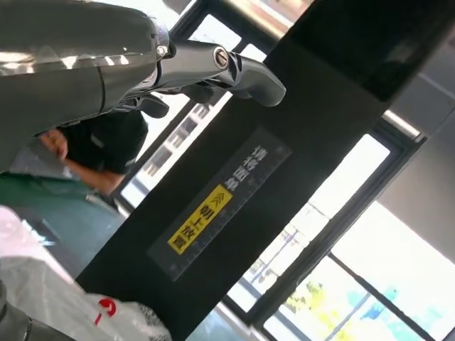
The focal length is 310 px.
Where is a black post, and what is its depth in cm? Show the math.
Pixel: (236, 207)
Opposite edges: (229, 103), (320, 182)
Span in pixels = sqrt((320 - 229)^2 + (182 - 103)^2) = 121 px
True span: about 13.8 cm
Depth = focal length * true span / span in pixels = 310 * 13.8 / 121 = 35.4 cm
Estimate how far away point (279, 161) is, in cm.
34.6
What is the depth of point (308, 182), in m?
0.34
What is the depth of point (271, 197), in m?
0.34
